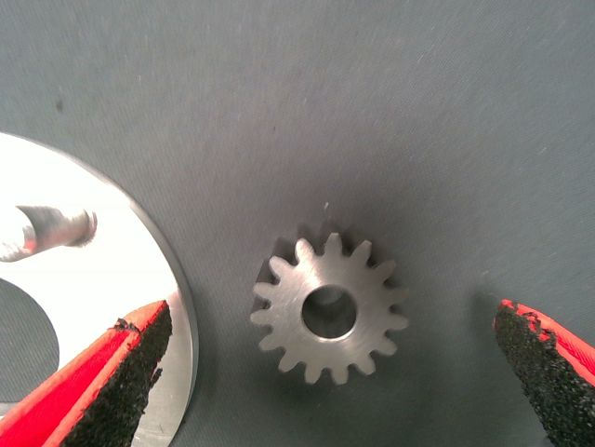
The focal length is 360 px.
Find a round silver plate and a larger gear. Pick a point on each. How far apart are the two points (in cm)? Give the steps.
Round silver plate: pixel (85, 286), depth: about 11.2 cm
Larger gear: pixel (336, 270), depth: about 9.5 cm
Gap in the image plane: about 7.8 cm
Depth gap = 11.2 - 9.5 = 1.7 cm
Straight-line distance = sqrt(gap in the image plane^2 + depth gap^2) = sqrt(7.8^2 + 1.7^2) = 8.0 cm
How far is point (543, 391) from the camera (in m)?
0.079
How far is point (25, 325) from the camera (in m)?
0.119
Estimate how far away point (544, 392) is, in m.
0.079
